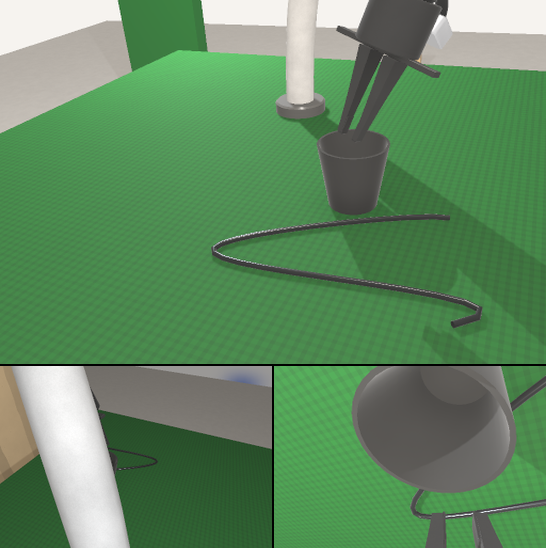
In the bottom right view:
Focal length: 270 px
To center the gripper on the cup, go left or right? left
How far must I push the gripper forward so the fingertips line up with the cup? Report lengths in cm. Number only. 8.8
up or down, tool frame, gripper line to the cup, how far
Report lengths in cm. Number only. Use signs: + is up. +3.3
